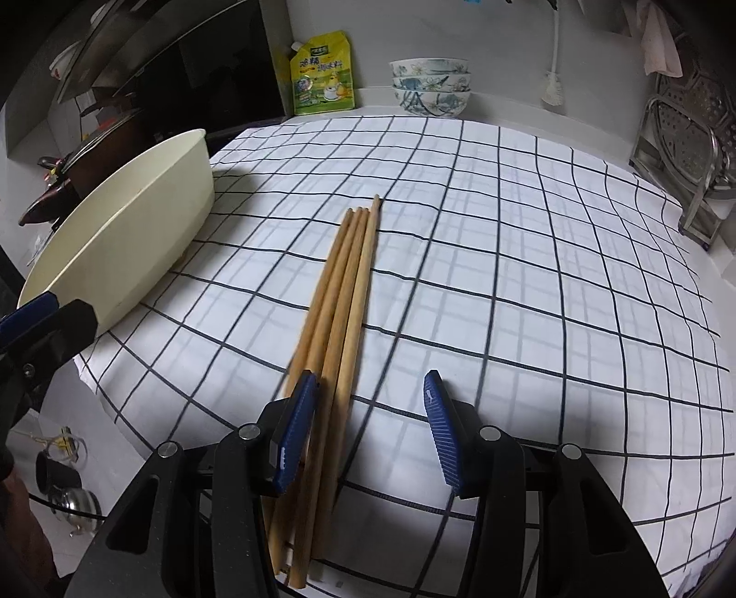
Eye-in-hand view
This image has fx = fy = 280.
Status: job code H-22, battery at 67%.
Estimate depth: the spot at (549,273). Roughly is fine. About 16 cm.
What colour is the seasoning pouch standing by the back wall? Yellow and green
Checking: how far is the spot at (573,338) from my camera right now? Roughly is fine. About 13 cm.
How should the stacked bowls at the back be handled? Lift them gently one at a time from the top, keeping the stack steady so none of them tip or chip.
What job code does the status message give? The job code is H-22.
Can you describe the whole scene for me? A gripper is reaching over a kitchen surface covered with a checked cloth, where some thin wooden sticks lie side by side. A cream basin sits on the left, and a pouch and a stack of patterned bowls stand near the back wall. Other kitchen items can be seen around the edges.
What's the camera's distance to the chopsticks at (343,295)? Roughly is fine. About 16 cm.
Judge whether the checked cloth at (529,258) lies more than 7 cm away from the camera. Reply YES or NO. YES.
